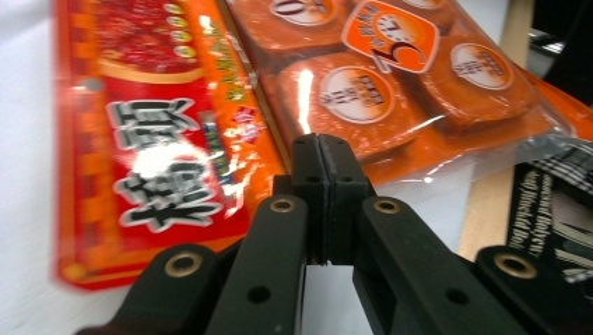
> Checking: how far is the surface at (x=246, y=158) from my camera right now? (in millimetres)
Its depth is about 129 mm.
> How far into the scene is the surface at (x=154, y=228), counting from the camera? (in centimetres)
10.7 cm from the camera.
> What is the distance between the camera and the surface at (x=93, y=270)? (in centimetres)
Roughly 9.8 cm from the viewpoint.
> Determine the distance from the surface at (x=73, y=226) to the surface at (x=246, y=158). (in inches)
Around 2.6 in, point to point.
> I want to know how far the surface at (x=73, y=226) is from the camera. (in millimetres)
It's about 101 mm away.
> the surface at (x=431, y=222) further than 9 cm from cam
Yes.
